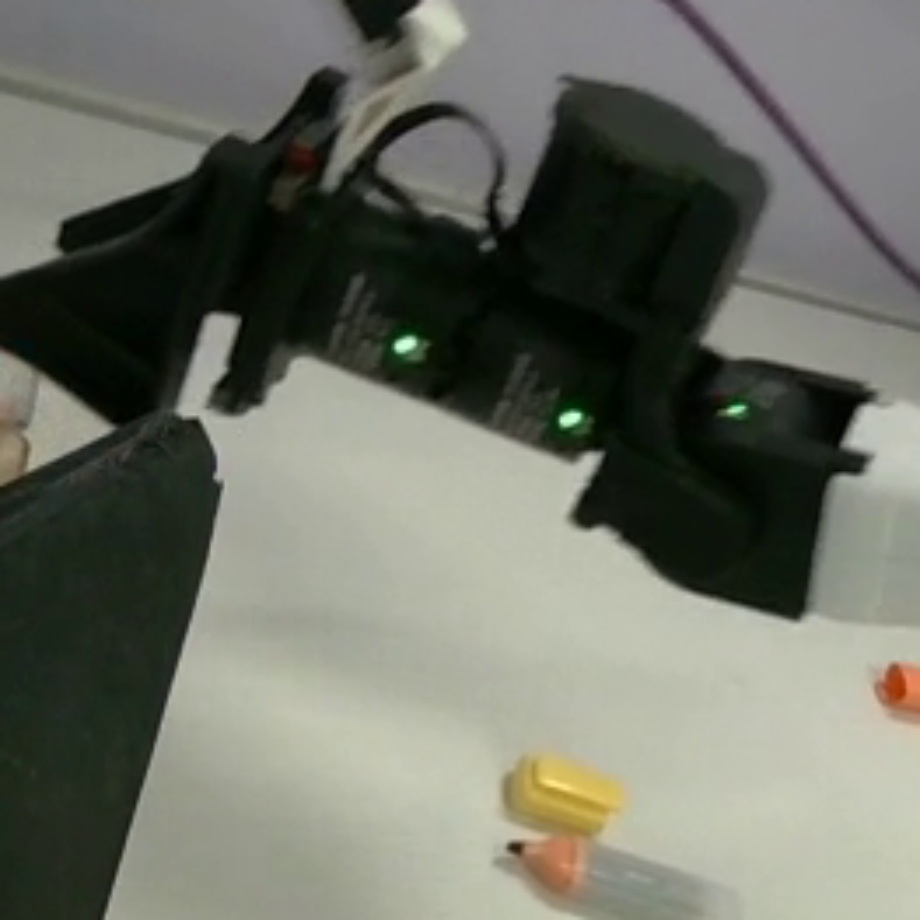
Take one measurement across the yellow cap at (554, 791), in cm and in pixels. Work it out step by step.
Actual span ~ 4.6 cm
Edge pixels: (510, 780), (622, 808)
Apparent span = sqrt((622 - 510)**2 + (808 - 780)**2) = 115 px
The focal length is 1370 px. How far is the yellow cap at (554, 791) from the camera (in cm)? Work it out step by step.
Distance from the camera = focal length * actual span / apparent span = 1370 * 4.6 / 115 = 54.8 cm
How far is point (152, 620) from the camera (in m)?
0.135
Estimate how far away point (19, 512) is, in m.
0.111
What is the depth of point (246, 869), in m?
0.465
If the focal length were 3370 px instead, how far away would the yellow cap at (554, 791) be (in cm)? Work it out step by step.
Distance from the camera = focal length * actual span / apparent span = 3370 * 4.6 / 115 = 134.8 cm
